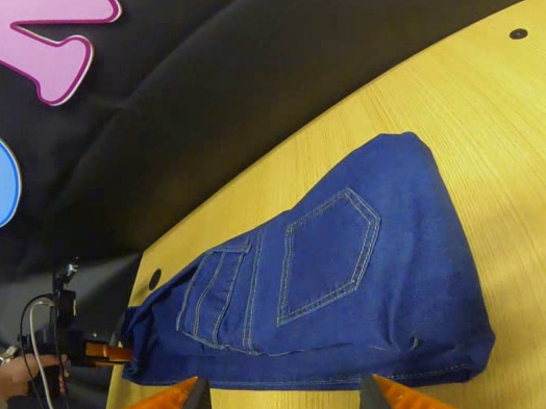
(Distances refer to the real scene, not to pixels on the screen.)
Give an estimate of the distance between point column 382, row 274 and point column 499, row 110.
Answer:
approx 21.5 centimeters
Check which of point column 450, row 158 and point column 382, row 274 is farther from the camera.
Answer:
It's point column 450, row 158.
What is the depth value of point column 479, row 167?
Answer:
25.2 centimeters, roughly.
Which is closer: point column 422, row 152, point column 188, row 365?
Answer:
Looks like point column 422, row 152.
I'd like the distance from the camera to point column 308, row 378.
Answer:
25.8 centimeters, roughly.
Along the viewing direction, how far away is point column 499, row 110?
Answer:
About 25.9 centimeters.
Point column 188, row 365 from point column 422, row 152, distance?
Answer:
Estimated: 40.7 centimeters.
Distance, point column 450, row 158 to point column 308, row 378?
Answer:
Just about 26.4 centimeters.
